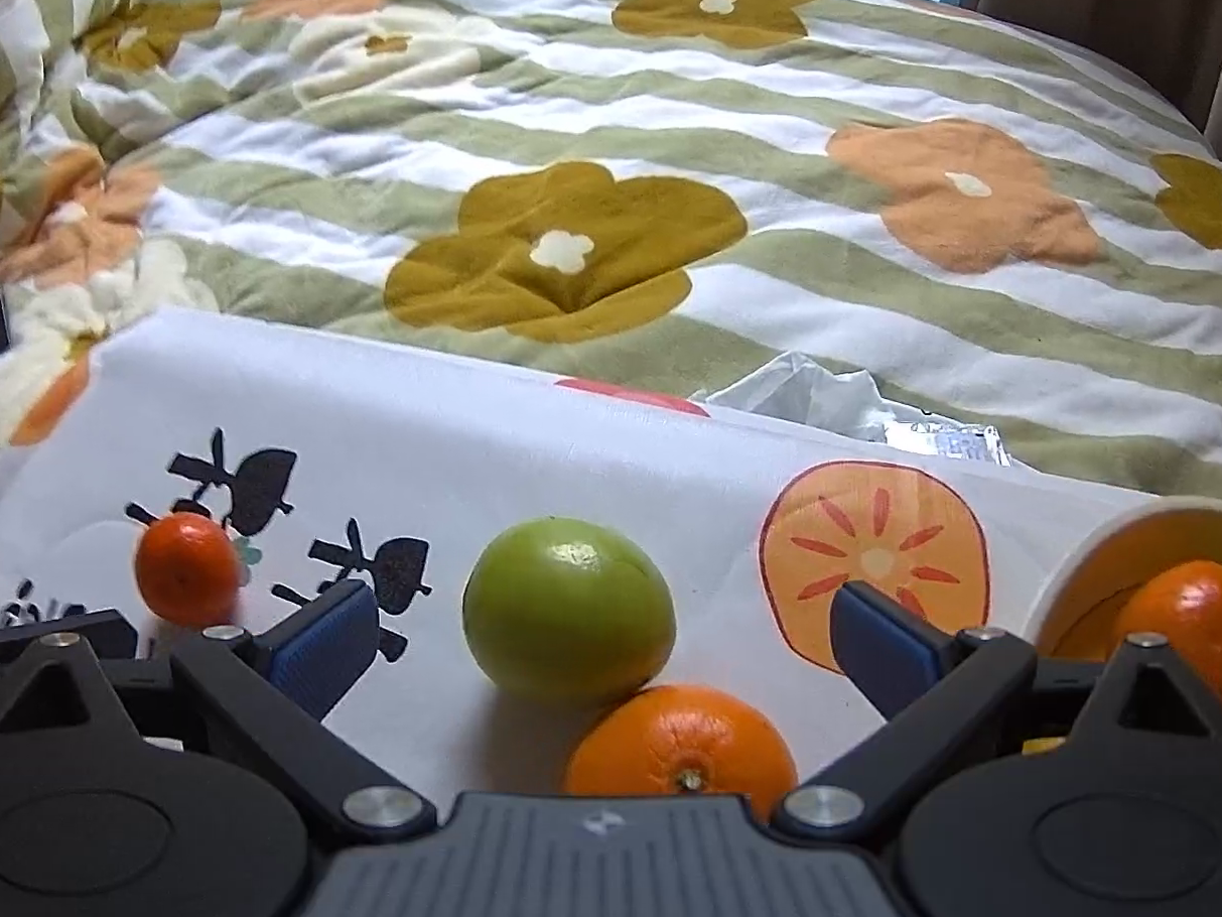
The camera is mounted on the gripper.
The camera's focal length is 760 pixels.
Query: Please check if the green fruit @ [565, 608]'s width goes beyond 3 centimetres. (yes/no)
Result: yes
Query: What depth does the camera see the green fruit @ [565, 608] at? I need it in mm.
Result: 180 millimetres
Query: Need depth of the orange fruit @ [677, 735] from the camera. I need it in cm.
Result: 16.2 centimetres
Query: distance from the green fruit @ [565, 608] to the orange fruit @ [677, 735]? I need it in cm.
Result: 4.2 centimetres
